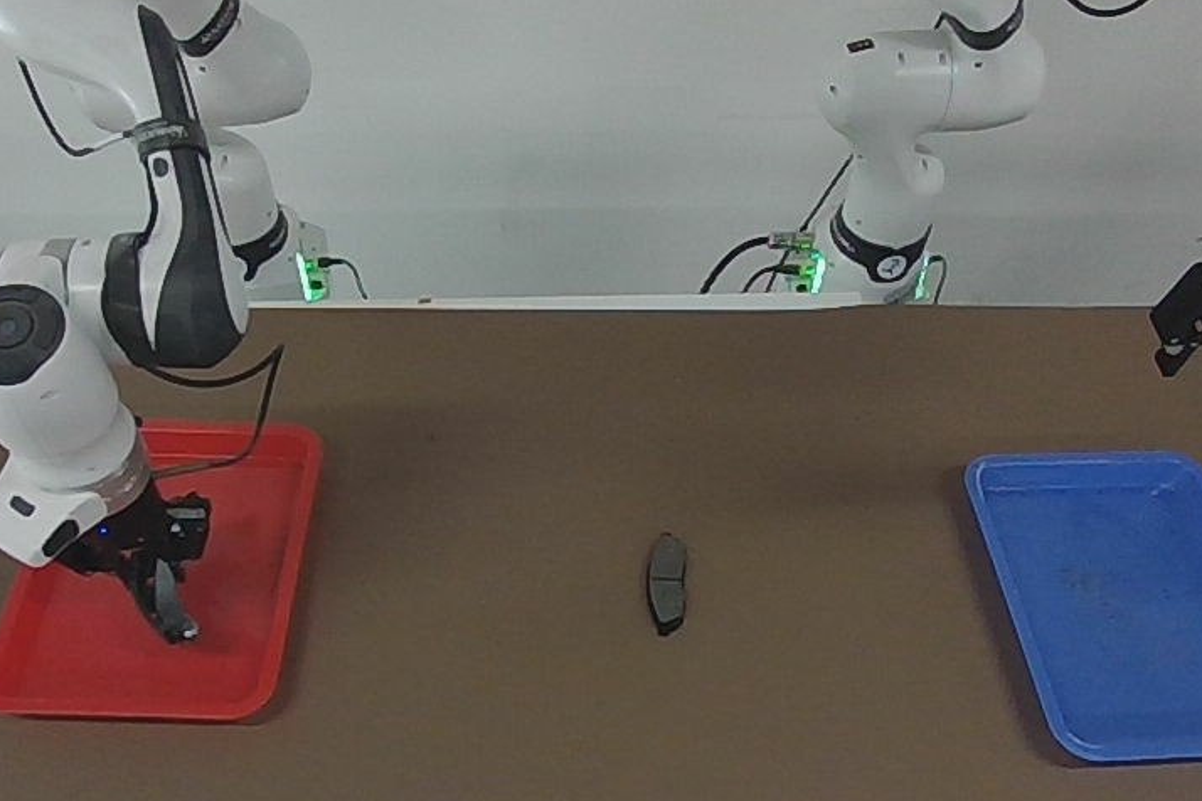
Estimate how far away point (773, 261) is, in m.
1.430
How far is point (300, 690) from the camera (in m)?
0.950
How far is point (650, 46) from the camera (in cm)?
164.0
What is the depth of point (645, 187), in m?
1.858
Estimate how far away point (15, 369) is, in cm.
65.8
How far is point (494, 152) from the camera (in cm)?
178.3
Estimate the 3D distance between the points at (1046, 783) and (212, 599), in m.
0.784
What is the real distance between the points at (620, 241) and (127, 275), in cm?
133.6
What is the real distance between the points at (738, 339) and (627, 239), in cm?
79.4
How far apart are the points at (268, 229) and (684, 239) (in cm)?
92.0
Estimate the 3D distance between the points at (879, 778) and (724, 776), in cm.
13.7
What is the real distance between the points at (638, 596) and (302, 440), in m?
0.394
